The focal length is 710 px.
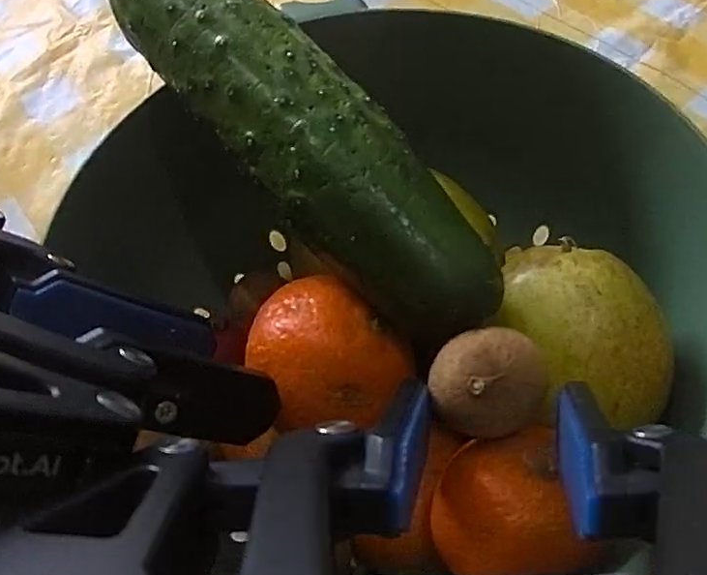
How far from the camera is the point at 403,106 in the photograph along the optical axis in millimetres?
250

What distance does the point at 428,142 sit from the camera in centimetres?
25.5

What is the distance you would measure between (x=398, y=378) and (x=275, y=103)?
0.08 meters

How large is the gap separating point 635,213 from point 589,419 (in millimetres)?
123

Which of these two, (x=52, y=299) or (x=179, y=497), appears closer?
(x=179, y=497)

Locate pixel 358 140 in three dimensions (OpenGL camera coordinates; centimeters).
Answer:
(0.1, 3.6, -17.5)

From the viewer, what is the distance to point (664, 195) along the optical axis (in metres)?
0.20

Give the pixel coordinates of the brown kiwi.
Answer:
(487, 381)

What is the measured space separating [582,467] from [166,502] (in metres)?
0.06

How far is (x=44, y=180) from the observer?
0.32m

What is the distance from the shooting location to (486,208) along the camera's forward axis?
25.7 cm

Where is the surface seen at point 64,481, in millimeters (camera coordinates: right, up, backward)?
(-42, -28, -96)

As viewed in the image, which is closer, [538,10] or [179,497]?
[179,497]

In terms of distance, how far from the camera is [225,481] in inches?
3.76

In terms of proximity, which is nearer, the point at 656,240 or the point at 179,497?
the point at 179,497

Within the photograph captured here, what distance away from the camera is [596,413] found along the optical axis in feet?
0.38

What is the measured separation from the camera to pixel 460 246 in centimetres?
17.1

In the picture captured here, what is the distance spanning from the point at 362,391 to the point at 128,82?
244mm
